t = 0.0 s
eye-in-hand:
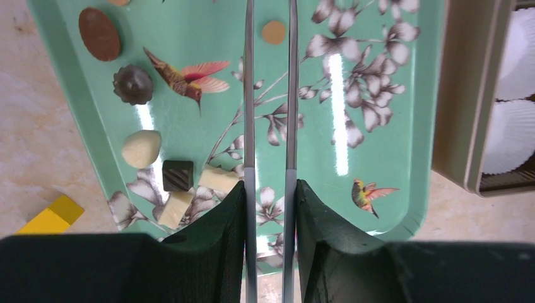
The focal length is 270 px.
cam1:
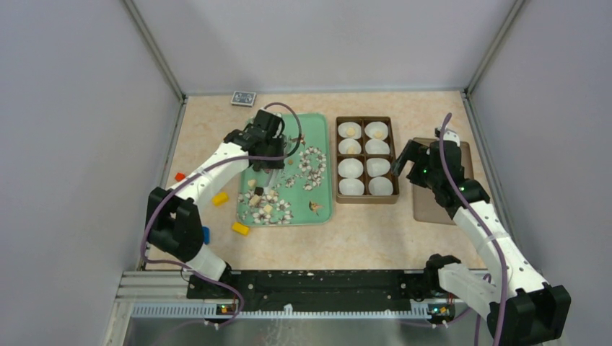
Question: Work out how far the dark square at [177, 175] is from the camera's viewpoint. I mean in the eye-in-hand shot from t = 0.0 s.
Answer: It's roughly 241 millimeters from the lens.

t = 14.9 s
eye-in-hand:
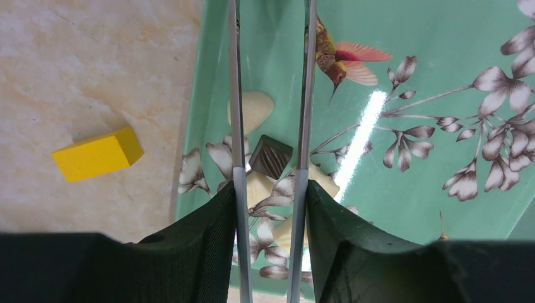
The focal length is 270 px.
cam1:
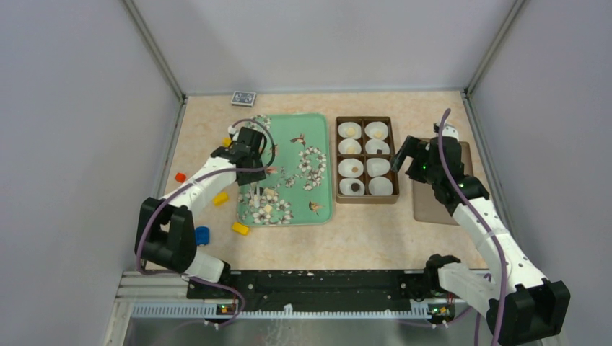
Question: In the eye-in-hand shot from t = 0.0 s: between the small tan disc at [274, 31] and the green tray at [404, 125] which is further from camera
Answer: The green tray is the farther one.

